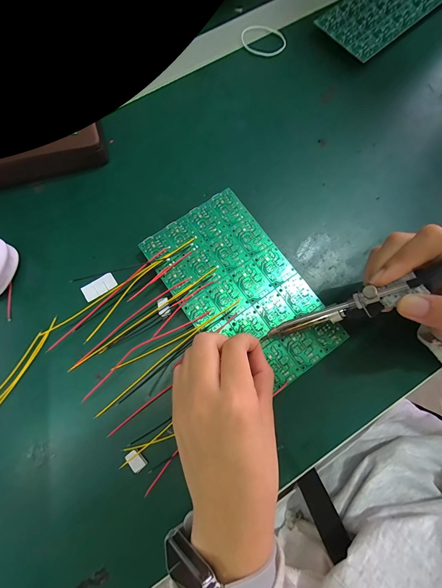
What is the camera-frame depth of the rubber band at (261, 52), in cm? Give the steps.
Edges: (241, 41), (286, 41)
True size parallel to the image plane ≈ 5.3 cm
Size in pixels = 286 − 241 = 45 px
Focal length ≈ 270 px
Depth = focal length × true size / size in pixels = 270 × 5.3 / 45 = 31.8 cm
